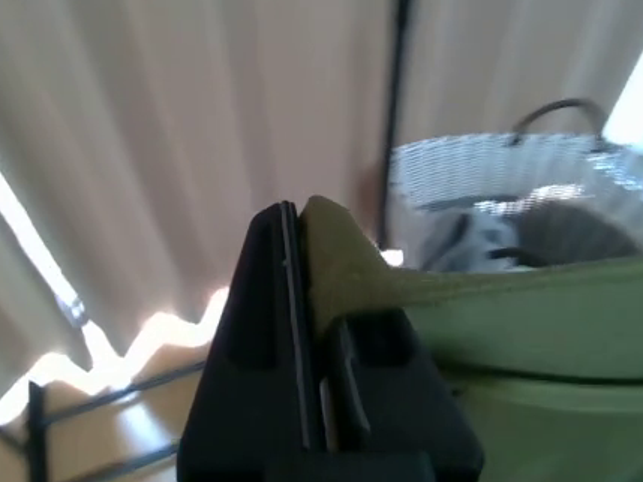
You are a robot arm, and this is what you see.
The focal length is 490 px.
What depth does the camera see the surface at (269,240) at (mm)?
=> 107
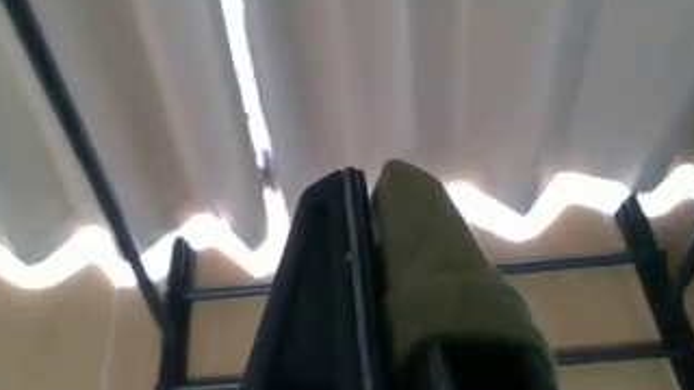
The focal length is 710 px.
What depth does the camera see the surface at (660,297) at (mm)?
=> 1063
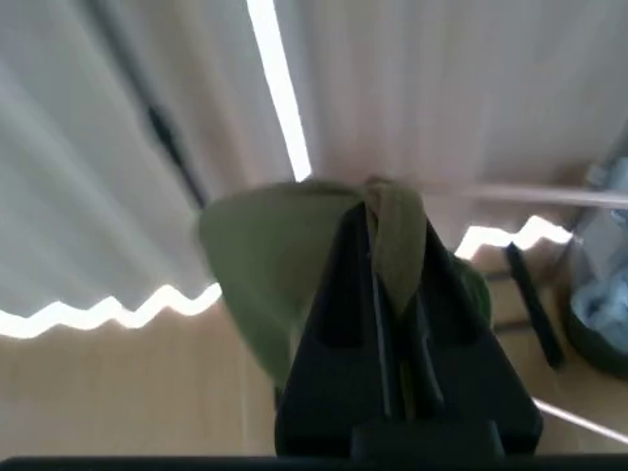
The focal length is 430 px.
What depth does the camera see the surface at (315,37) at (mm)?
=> 694
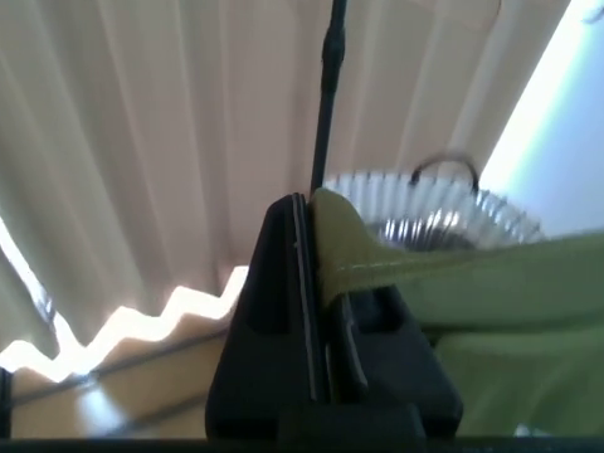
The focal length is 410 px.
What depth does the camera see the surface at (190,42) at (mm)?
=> 660
